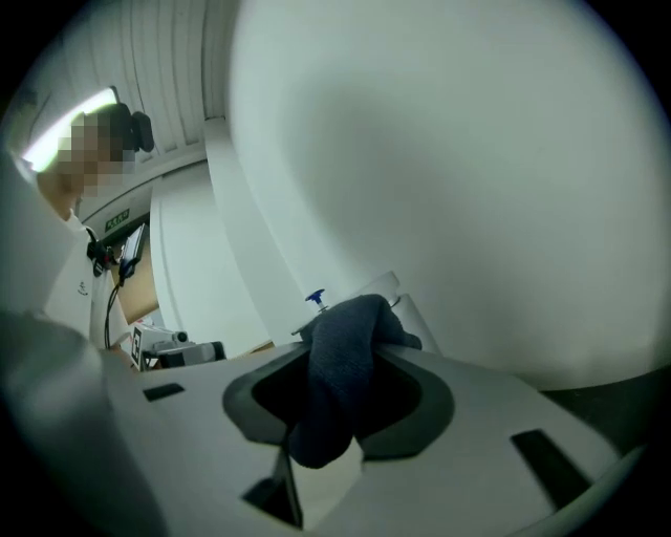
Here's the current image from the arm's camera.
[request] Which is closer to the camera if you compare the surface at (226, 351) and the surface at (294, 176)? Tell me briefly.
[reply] I'd say the surface at (294, 176).
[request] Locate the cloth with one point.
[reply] (336, 388)
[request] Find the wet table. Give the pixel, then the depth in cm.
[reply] The camera can't see the wet table from here.
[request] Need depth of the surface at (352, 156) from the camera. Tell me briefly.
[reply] Maybe 17.3 cm.
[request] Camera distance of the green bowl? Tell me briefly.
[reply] I don't see a green bowl.
